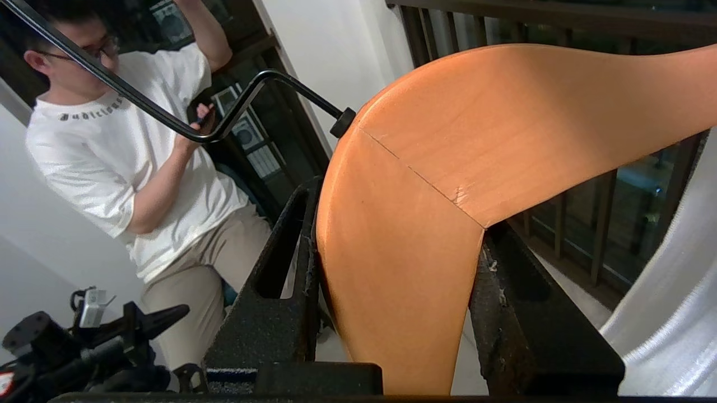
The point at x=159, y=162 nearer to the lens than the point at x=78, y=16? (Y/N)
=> N
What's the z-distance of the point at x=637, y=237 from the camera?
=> 33.0 in from the camera.
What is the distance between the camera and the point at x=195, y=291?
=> About 42.8 in from the camera.
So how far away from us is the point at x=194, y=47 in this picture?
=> 44.9 in.
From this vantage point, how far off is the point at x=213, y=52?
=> Approximately 44.5 in.
